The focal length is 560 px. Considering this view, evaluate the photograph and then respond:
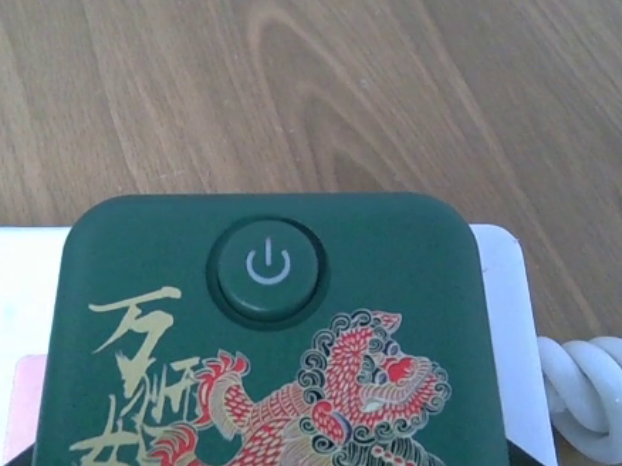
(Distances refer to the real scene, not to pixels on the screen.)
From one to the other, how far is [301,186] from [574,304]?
0.083 m

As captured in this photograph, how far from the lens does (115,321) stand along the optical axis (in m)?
0.066

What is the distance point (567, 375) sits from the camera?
127 millimetres

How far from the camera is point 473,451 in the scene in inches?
2.52

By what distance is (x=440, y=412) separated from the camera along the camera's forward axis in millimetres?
65

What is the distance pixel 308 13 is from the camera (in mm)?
190

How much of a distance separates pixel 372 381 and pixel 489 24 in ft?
0.532

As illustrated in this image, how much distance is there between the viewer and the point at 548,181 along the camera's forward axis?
17.1cm

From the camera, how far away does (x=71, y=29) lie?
18.3 centimetres

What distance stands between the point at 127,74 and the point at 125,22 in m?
0.021

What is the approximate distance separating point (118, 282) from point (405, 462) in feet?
0.133

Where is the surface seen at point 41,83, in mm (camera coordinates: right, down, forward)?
(-87, -48, 175)

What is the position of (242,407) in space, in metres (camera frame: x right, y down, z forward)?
(-0.008, 0.020, 0.063)

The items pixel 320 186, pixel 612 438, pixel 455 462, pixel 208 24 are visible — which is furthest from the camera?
pixel 208 24

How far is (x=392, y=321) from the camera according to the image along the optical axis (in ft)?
0.225

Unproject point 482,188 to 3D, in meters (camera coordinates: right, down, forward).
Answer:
(0.050, -0.013, 0.169)

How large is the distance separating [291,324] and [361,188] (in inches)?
4.09

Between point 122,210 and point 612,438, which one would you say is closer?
point 122,210

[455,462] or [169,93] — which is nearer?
[455,462]

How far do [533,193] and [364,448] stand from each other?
127 mm

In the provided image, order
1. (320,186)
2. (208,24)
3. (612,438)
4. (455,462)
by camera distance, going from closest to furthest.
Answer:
1. (455,462)
2. (612,438)
3. (320,186)
4. (208,24)

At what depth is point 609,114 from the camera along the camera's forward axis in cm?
18.1

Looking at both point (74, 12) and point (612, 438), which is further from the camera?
point (74, 12)
